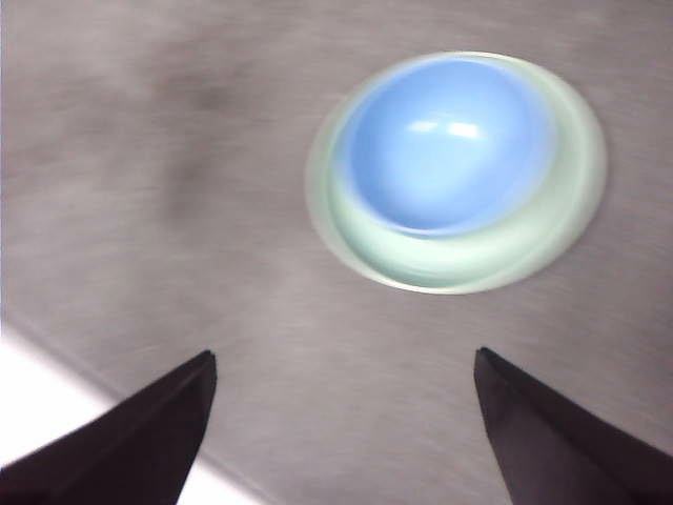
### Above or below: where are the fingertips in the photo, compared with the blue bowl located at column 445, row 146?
Below

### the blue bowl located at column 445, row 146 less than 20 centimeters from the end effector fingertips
No

